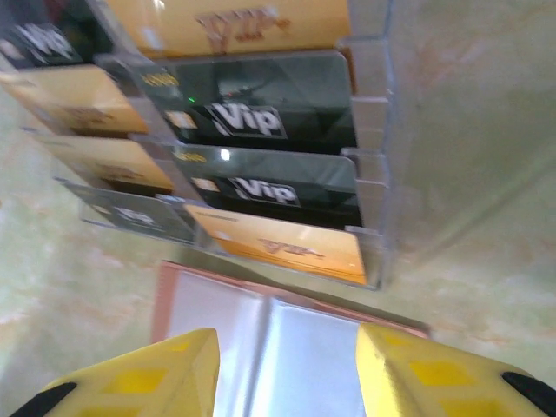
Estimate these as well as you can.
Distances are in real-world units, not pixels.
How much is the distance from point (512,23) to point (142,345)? Approximately 28.6 centimeters.
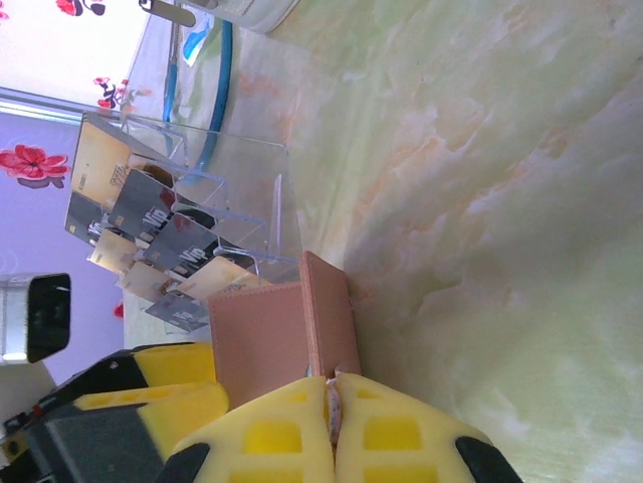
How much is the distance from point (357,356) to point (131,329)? Approximately 57.3 centimeters.
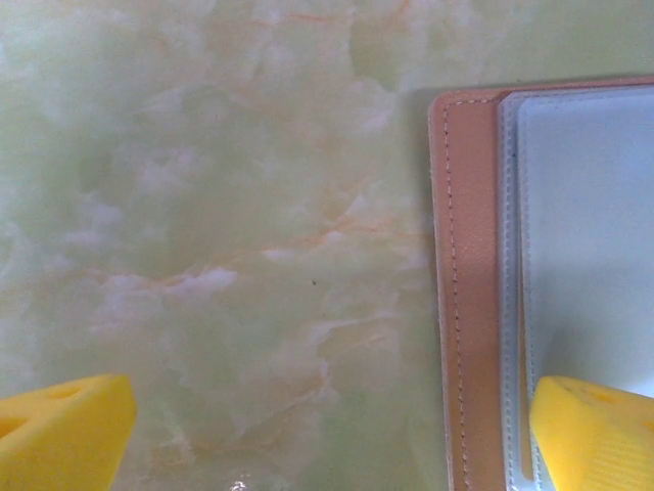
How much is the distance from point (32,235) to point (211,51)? Approximately 6.9 centimeters.
